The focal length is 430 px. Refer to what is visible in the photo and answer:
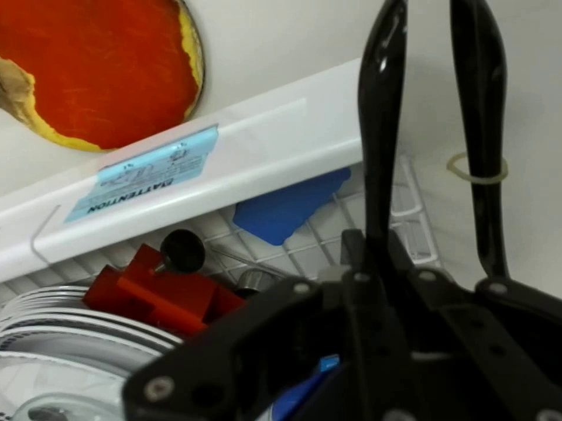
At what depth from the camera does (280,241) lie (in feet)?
1.243

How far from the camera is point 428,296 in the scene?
0.386 ft

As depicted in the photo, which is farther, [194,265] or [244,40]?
[194,265]

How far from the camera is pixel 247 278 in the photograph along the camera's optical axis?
434mm

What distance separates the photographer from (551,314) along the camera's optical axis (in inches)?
4.19

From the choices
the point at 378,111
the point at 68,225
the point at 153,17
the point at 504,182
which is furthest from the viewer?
the point at 504,182

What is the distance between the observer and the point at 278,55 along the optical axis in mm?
305

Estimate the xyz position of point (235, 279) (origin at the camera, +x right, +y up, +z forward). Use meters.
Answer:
(-0.049, -0.073, 0.455)

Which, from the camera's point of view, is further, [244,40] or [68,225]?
[244,40]

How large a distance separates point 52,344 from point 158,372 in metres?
0.372

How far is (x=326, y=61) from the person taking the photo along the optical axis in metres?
0.306

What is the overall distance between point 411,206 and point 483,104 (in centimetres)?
25.2

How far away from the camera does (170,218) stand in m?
0.233

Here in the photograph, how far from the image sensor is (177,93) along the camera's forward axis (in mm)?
318

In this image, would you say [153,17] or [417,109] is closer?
[153,17]

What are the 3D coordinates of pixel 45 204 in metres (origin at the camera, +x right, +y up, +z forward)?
(-0.159, 0.004, 0.293)

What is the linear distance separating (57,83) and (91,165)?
6.4cm

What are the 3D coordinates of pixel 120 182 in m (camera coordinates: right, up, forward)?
(-0.098, 0.017, 0.266)

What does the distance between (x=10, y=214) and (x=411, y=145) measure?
0.995 feet

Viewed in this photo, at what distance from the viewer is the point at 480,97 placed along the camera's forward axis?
0.134 metres

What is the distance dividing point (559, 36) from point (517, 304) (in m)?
0.263

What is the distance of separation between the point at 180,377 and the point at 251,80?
10.46 inches

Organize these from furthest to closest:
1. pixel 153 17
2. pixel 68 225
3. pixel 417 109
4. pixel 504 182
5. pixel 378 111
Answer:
pixel 504 182 → pixel 417 109 → pixel 153 17 → pixel 68 225 → pixel 378 111
